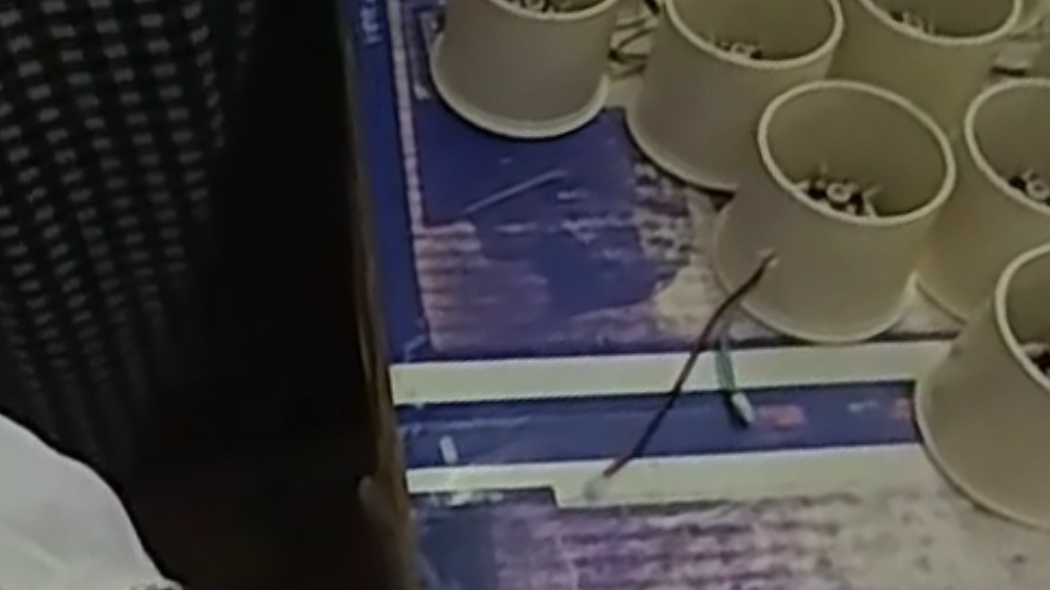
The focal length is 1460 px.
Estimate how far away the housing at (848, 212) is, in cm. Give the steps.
Edge pixels: (881, 88), (780, 333)
Actual size ≈ 7.4 cm
Apparent size = sqrt((881 - 780)^2 + (333 - 88)^2) = 265 px
Distance = focal length * actual size / apparent size = 1460 * 7.4 / 265 = 40.8 cm
